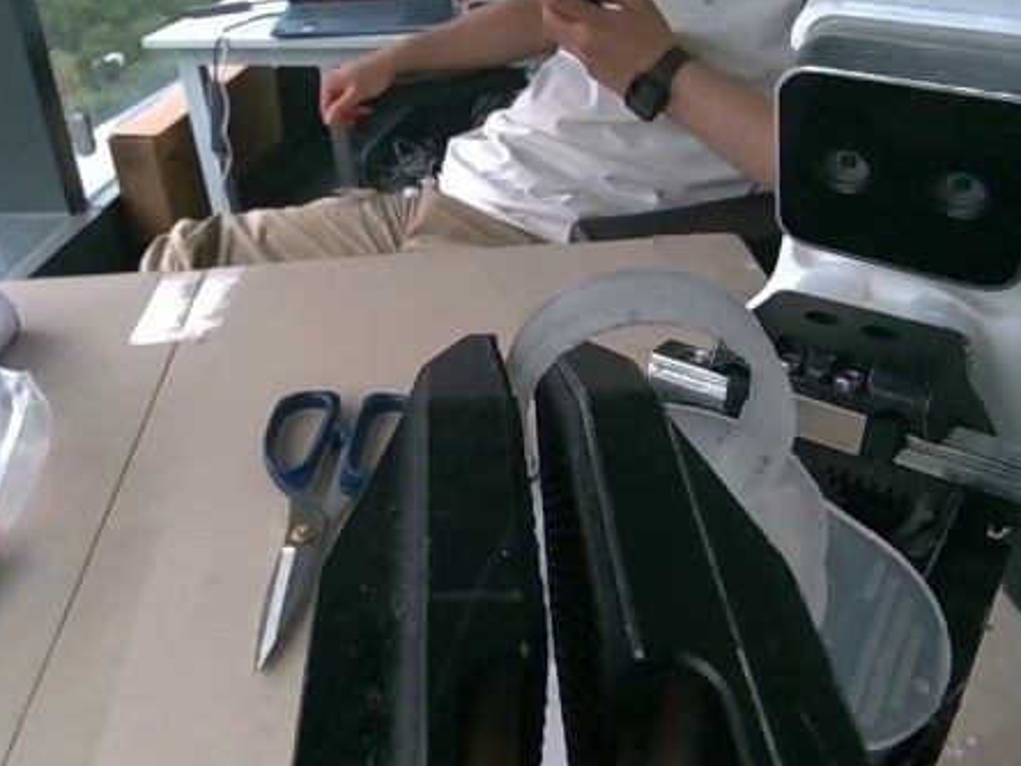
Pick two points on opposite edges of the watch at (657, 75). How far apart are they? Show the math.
Real size: about 7.2 cm
Endpoints: (637, 116), (674, 45)
Size in pixels = sqrt((674 - 637)^2 + (116 - 45)^2) = 80 px
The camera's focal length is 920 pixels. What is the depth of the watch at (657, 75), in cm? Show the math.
Distance from the camera = focal length * real size / size in pixels = 920 * 7.2 / 80 = 82.8 cm
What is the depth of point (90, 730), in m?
0.336
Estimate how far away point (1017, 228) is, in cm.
14.3
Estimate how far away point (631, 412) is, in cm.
7.8
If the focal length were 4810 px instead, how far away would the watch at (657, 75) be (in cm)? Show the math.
Distance from the camera = focal length * real size / size in pixels = 4810 * 7.2 / 80 = 432.9 cm
